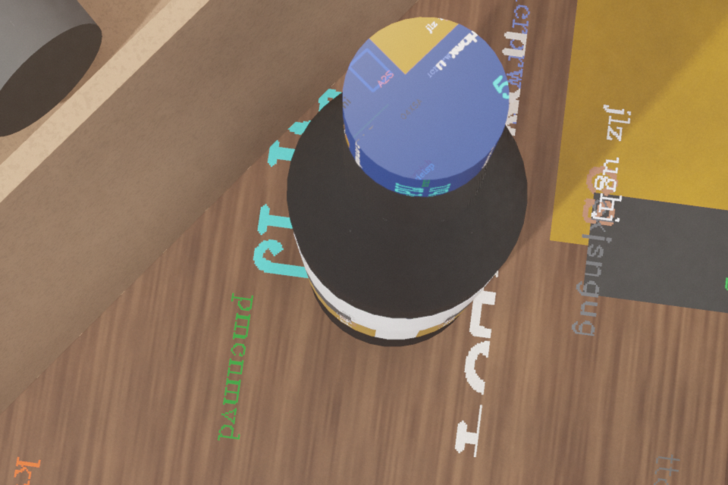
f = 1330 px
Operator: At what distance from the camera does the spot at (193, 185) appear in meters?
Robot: 0.426
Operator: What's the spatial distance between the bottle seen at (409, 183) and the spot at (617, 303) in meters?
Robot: 0.240
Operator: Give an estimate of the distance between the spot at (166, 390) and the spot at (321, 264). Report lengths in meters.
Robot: 0.155
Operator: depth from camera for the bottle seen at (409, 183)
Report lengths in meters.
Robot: 0.242
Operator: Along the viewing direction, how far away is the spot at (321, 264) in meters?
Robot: 0.324
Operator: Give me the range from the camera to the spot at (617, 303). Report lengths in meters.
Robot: 0.465
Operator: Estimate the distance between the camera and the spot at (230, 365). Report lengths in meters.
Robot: 0.462
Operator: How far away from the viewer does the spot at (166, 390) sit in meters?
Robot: 0.460
